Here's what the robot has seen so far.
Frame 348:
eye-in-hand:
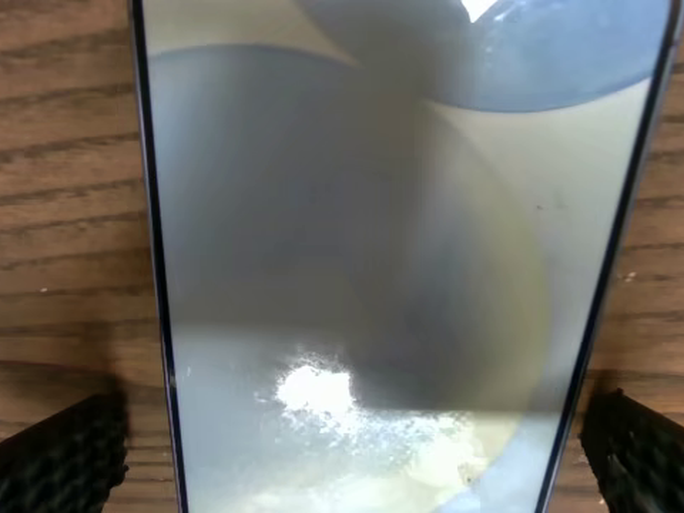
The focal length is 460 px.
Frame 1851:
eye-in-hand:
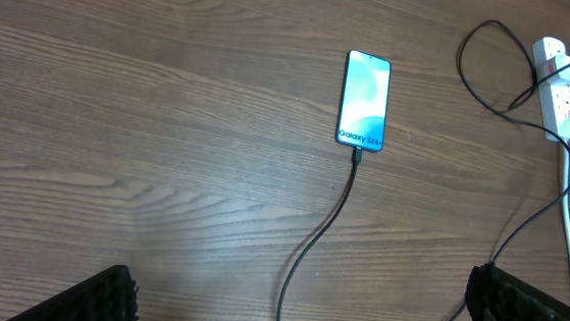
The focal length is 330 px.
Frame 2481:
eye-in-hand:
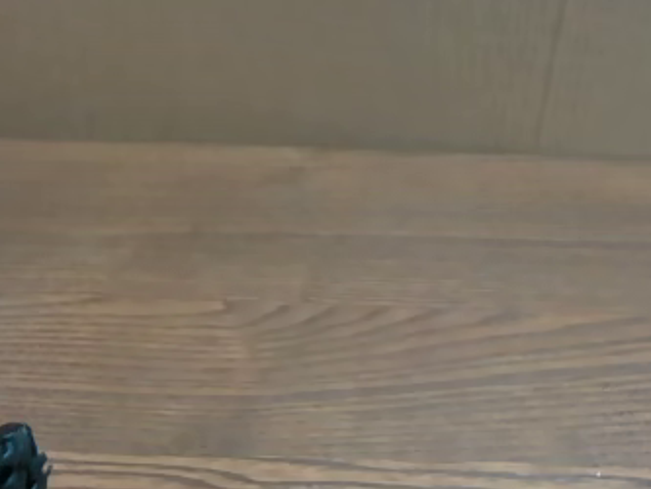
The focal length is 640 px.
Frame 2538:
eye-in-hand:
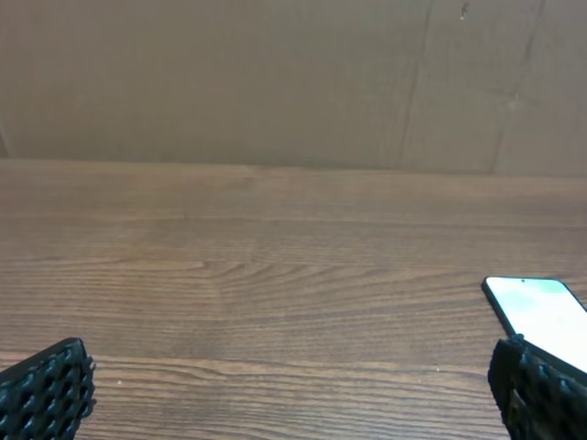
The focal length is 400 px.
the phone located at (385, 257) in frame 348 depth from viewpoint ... 8 centimeters.
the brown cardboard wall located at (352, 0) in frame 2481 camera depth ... 56 centimeters.
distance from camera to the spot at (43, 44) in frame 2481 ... 61 centimeters.
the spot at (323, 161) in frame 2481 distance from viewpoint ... 59 centimeters.
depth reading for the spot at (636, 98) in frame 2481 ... 58 centimeters.
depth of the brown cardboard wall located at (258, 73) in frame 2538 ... 56 centimeters.
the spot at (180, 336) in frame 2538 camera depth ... 32 centimeters.
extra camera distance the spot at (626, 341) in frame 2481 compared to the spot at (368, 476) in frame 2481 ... 8 centimeters.
